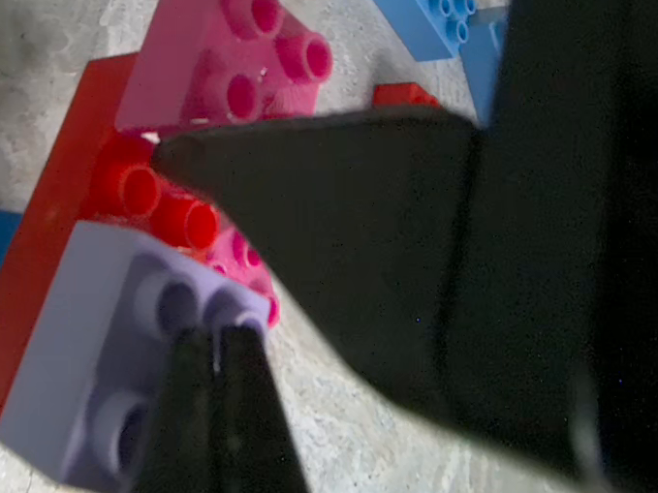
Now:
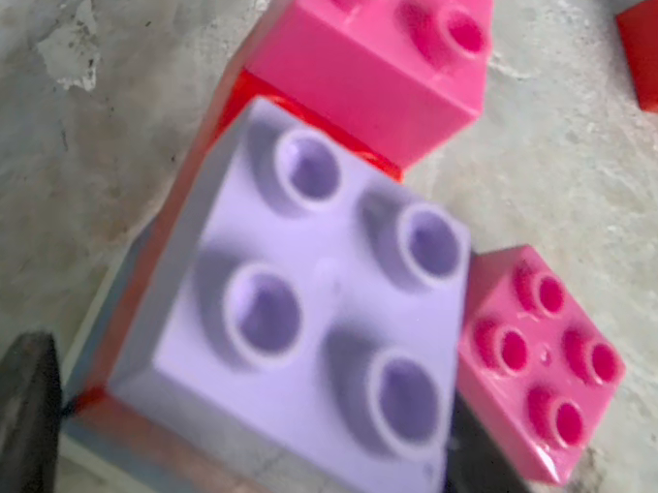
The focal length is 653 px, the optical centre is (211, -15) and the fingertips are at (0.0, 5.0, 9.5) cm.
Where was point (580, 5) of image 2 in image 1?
[358, 66]
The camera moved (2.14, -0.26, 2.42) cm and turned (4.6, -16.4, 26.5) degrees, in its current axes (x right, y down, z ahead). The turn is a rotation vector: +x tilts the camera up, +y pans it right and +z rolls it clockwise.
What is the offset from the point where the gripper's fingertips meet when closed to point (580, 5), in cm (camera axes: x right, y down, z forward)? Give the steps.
In image 1: (358, 66)
Lens distortion: small, but non-square pixels can throw off triangulation
Estimated depth ≈ 21.4 cm
Right of the camera = (x - centre x) × depth / focal length = (580 - 211) × 21.4 / 653 = 12.1 cm
Down from the camera = (y - centre y) × depth / focal length = (5 - (-15)) × 21.4 / 653 = 0.7 cm
From the fingertips = (right, down, depth) - fingertips = (12.1, 0.7, 21.4) - (0.0, 5.0, 9.5) = (12.1, -4.3, 11.9) cm
Would the fingertips close on that exact spot? no
